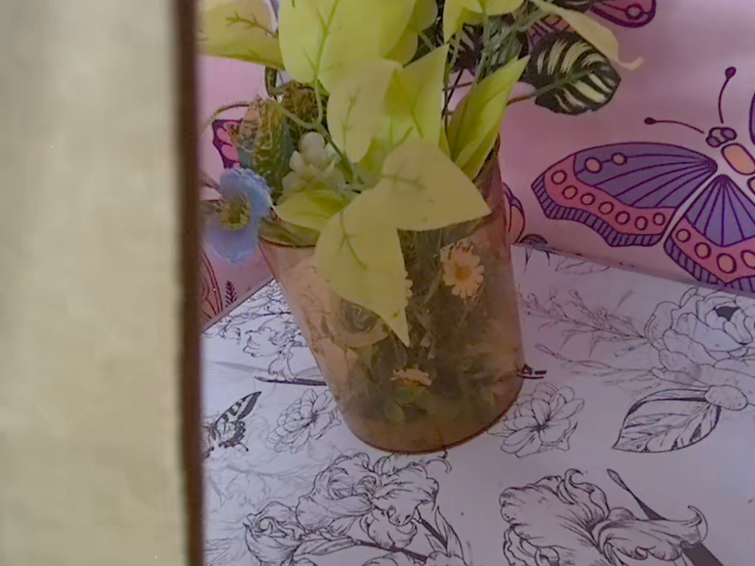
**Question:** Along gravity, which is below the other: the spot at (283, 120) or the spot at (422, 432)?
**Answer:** The spot at (422, 432)

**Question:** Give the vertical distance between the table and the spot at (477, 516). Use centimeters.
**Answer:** About 0 cm

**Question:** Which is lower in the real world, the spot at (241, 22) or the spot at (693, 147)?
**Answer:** The spot at (693, 147)

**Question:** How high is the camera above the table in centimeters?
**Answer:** About 31 cm

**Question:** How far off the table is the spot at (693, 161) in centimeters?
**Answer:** About 8 cm

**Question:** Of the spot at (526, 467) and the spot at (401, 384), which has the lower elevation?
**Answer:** The spot at (526, 467)

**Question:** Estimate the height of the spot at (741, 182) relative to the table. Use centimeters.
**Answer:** About 7 cm

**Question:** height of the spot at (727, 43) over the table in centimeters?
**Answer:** About 15 cm

